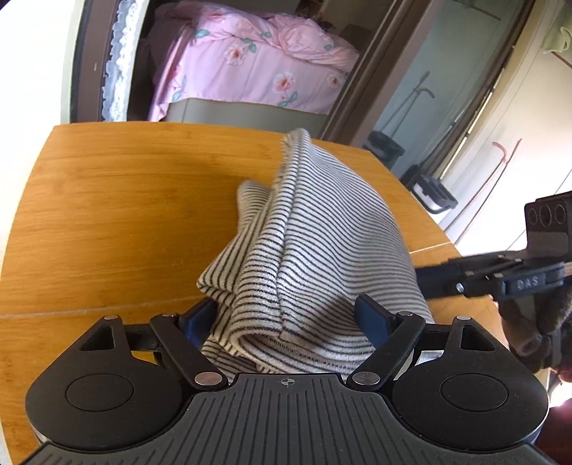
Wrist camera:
Camera-wise, the point at 283,45 or the point at 421,100, which is closer?
Between the point at 421,100 and the point at 283,45, the nearer to the camera turns out to be the point at 283,45.
Camera-wise, the point at 239,140 or the point at 485,100, which is closer?
Between the point at 485,100 and the point at 239,140, the nearer to the camera turns out to be the point at 239,140.
Camera-wise, the point at 138,147 or the point at 320,351, which is closer?
Between the point at 320,351 and the point at 138,147, the nearer to the camera turns out to be the point at 320,351.
From the viewpoint of this shot, is the point at 340,23 under 200 centimeters away?
nope
